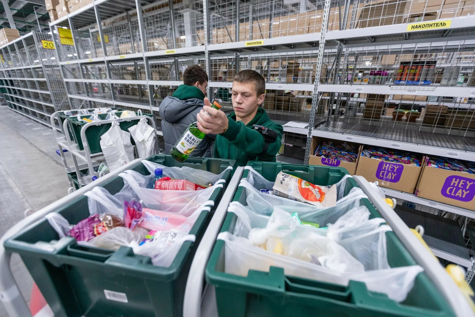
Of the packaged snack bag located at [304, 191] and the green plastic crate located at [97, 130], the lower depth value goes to the packaged snack bag.
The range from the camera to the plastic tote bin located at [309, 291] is 15.6 inches.
